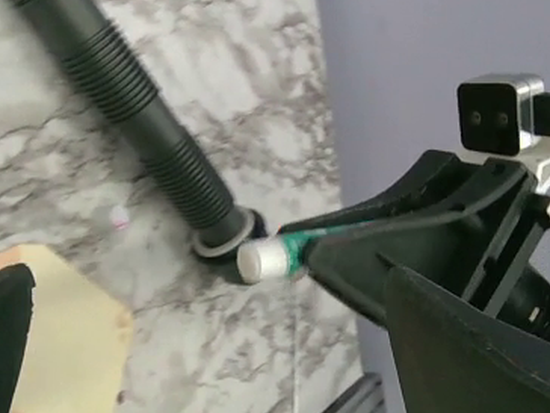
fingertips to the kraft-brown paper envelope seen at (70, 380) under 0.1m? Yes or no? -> no
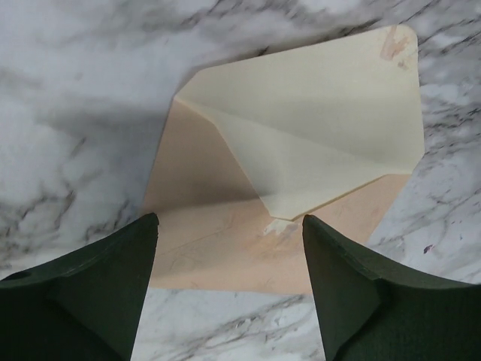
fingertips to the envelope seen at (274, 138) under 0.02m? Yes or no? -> no
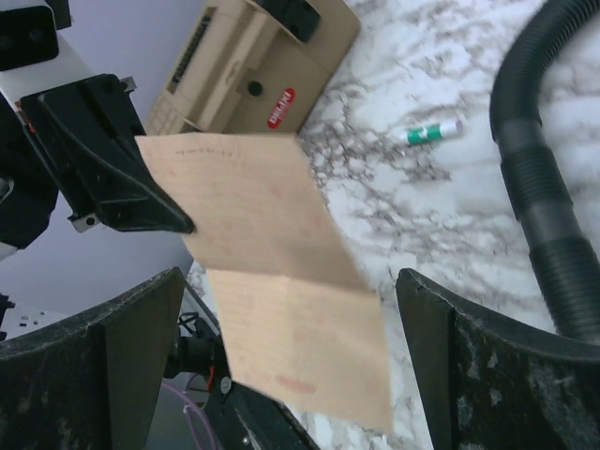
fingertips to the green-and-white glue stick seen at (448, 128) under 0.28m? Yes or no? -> no
